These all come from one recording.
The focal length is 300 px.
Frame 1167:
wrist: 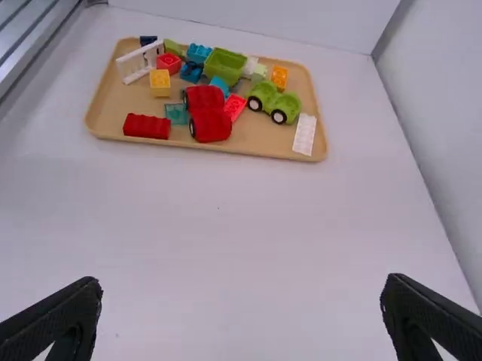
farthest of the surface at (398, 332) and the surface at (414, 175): the surface at (414, 175)
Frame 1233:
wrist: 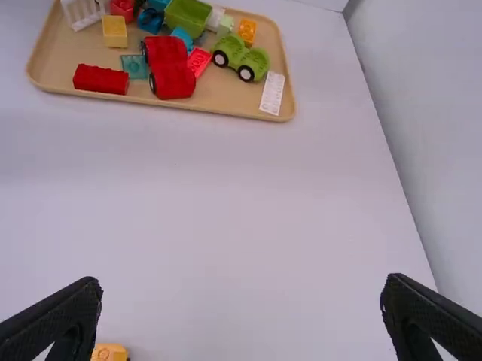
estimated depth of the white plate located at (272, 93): 477 millimeters
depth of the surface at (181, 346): 283 millimeters
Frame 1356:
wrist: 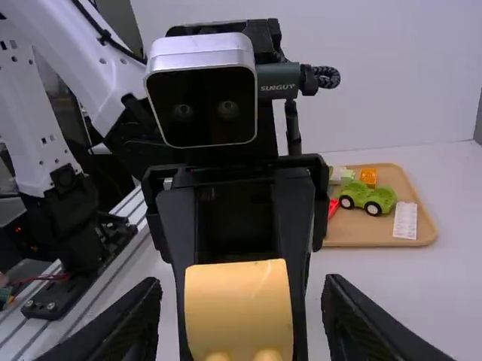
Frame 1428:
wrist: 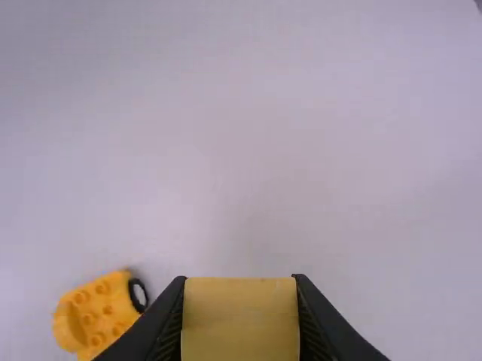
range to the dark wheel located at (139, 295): 231 millimeters
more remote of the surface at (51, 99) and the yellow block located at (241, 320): the surface at (51, 99)
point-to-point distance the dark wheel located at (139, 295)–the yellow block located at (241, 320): 176 millimeters
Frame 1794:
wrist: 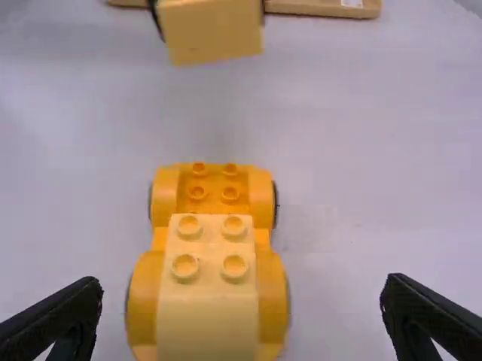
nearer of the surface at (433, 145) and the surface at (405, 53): the surface at (433, 145)
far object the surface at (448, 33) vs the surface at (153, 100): the surface at (448, 33)
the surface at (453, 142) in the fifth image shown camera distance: 224 millimeters
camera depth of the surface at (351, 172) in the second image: 456 millimeters
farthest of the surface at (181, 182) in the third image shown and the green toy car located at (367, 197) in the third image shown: the green toy car located at (367, 197) in the third image shown
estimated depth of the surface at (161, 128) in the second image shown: 401 millimeters
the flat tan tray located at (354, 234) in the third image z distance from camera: 477 millimeters
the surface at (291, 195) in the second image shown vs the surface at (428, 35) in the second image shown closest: the surface at (291, 195) in the second image shown
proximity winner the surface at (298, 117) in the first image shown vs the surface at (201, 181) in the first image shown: the surface at (201, 181) in the first image shown
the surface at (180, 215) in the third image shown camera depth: 132 millimeters
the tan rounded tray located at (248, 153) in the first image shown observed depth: 456 millimeters
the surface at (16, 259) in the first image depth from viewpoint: 314 millimeters
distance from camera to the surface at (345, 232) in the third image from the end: 485 millimeters
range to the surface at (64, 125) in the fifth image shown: 208 millimeters
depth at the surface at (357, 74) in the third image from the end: 682 millimeters
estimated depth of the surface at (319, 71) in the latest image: 288 millimeters
